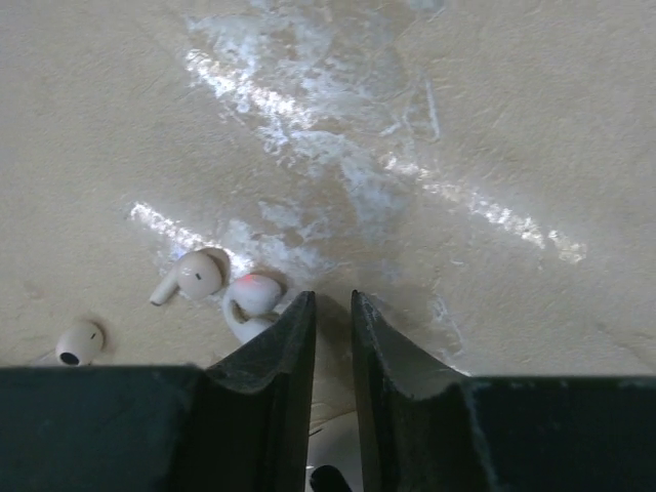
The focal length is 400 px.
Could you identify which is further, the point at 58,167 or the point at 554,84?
the point at 58,167

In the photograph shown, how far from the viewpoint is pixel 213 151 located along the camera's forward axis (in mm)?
152

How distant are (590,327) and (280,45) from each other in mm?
152

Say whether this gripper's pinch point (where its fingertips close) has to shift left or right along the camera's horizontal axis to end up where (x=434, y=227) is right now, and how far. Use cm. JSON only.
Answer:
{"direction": "right", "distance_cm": 3.7}

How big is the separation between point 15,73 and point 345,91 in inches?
5.17

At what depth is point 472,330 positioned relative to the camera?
14.9 cm

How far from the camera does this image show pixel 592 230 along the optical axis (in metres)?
0.140

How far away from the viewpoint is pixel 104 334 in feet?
0.544

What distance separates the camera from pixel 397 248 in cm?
14.8

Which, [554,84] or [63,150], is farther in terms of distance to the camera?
[63,150]

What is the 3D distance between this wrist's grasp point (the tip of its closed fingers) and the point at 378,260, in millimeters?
23

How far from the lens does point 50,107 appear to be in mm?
158

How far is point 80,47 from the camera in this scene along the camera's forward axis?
0.504 ft

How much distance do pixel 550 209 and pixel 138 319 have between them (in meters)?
0.163

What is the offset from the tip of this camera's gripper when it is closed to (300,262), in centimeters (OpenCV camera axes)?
(-1.2, -1.4, 0.4)

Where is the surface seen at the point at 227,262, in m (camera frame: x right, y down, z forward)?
(-0.042, 0.004, 0.156)

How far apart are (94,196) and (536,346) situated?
180 mm

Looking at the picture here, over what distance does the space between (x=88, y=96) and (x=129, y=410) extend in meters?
0.164

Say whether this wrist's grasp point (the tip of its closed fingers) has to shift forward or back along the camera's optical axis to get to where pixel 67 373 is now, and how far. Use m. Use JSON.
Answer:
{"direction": "back", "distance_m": 0.115}

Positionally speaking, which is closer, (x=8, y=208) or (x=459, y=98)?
(x=459, y=98)

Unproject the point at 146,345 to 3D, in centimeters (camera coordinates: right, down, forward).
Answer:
(-7.8, 3.8, 16.4)

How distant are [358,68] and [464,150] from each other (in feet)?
0.157

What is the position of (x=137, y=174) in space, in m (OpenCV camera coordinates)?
(-0.078, -0.030, 0.157)

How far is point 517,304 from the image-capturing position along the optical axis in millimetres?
146

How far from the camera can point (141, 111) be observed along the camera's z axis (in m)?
0.154
